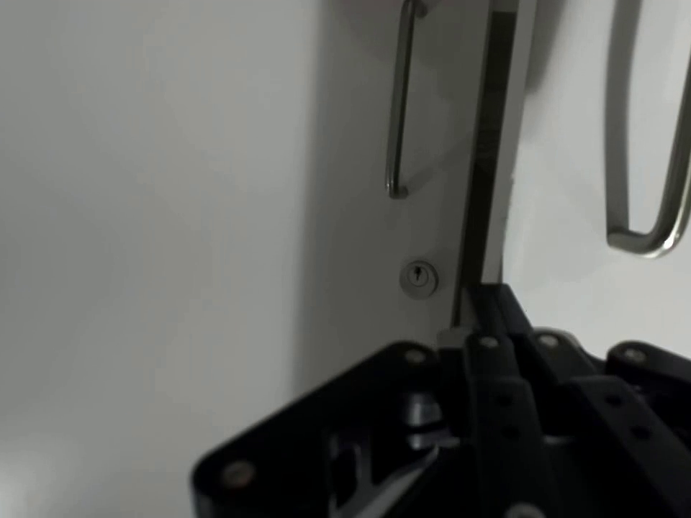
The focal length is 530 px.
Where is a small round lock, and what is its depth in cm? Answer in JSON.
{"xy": [421, 280], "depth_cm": 32.4}
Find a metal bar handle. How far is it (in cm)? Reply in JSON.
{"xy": [399, 100], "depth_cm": 29.7}
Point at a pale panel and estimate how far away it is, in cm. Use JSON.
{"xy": [156, 232], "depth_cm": 36.1}
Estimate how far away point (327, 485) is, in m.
0.09
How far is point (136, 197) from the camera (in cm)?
35.9
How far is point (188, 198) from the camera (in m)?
0.35
